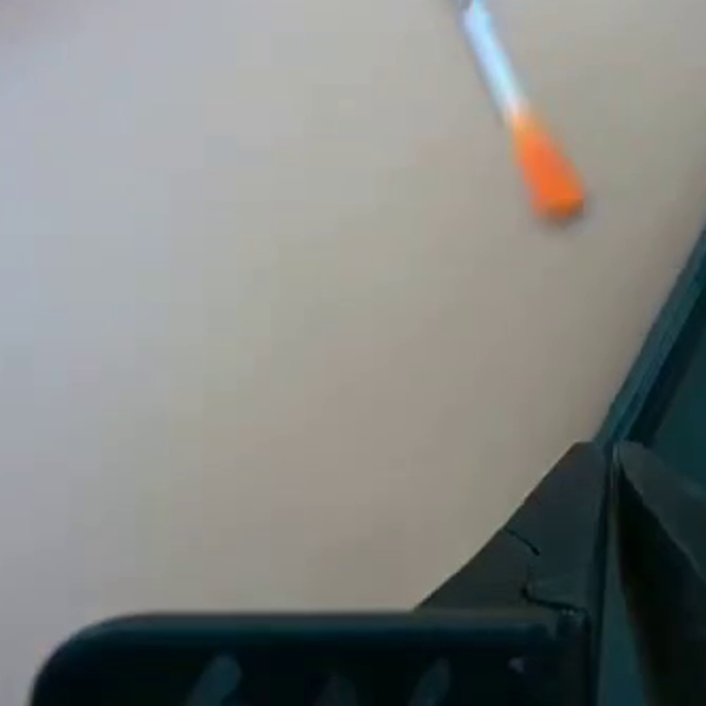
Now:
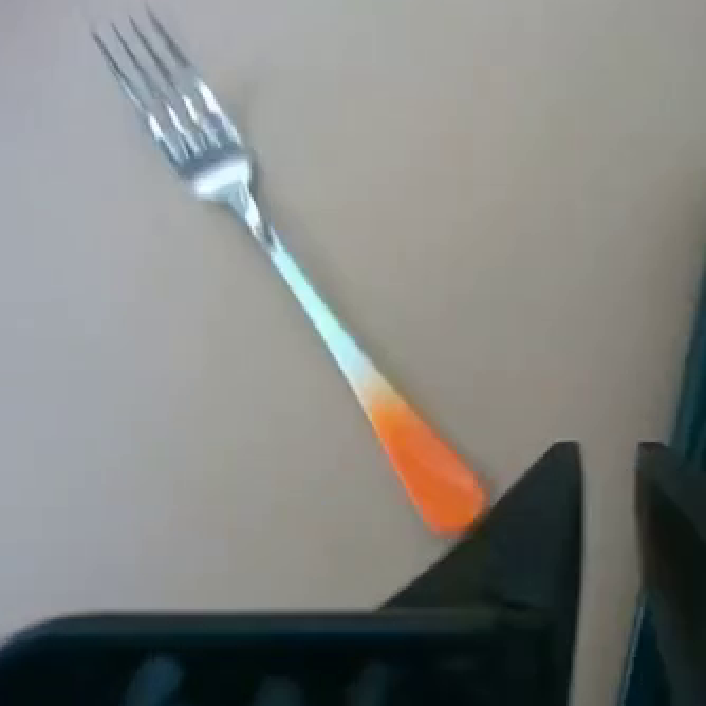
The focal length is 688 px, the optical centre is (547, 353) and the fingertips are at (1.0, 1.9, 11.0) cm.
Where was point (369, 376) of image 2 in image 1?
[518, 100]
